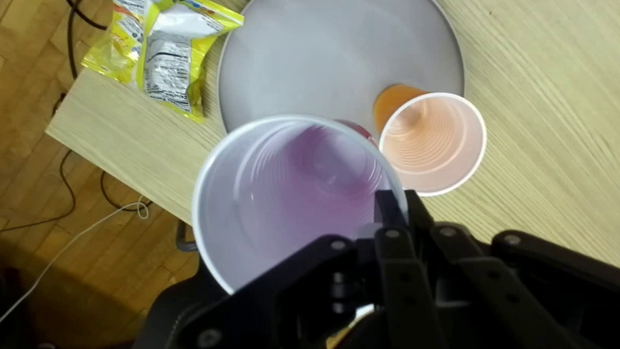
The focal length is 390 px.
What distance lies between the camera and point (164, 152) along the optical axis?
467 millimetres

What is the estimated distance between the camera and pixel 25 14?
1116 millimetres

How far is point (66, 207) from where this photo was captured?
1380mm

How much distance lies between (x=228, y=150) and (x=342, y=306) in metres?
0.079

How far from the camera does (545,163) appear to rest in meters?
0.465

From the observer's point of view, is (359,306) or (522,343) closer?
(522,343)

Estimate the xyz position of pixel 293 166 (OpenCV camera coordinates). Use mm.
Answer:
(-9, -5, 232)

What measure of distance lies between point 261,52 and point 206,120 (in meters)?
0.101

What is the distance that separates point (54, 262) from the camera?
1477 mm

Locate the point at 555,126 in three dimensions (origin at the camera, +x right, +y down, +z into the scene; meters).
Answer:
(0.285, -0.056, 0.446)

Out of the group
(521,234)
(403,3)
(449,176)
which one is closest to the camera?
(521,234)

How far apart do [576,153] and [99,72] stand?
544 millimetres

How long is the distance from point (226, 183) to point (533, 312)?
0.134m

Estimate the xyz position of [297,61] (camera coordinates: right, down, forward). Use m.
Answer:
(-0.013, -0.119, 0.416)

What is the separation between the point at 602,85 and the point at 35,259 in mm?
1735

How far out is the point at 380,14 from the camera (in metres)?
0.395

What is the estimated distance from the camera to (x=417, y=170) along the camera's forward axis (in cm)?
37.7

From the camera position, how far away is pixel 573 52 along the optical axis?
1.353 ft

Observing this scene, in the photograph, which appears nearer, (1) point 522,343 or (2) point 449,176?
(1) point 522,343

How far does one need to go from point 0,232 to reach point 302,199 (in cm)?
162.4

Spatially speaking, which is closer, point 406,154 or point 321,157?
point 321,157

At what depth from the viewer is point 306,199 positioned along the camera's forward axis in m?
0.234

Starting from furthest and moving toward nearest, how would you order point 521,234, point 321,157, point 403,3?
1. point 403,3
2. point 321,157
3. point 521,234
